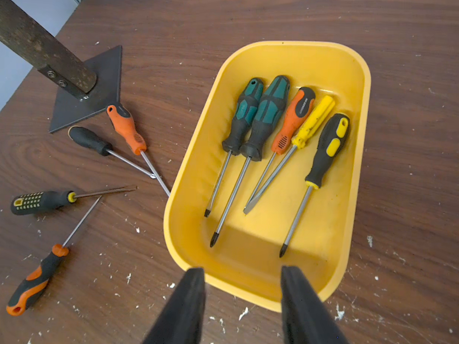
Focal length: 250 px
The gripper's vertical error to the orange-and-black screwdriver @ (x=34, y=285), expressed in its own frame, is 20 cm down.
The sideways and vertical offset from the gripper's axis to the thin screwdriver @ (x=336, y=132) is 11 cm right and 3 cm down.
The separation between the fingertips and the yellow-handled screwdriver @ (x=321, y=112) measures 24 cm.
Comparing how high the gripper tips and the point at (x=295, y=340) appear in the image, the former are higher.
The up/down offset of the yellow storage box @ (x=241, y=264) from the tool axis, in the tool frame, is 14 cm down.
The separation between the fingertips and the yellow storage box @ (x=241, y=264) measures 18 cm.
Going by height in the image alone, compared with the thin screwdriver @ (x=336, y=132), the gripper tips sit lower.
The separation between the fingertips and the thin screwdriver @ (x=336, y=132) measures 22 cm.
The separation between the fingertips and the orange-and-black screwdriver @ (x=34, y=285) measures 35 cm.
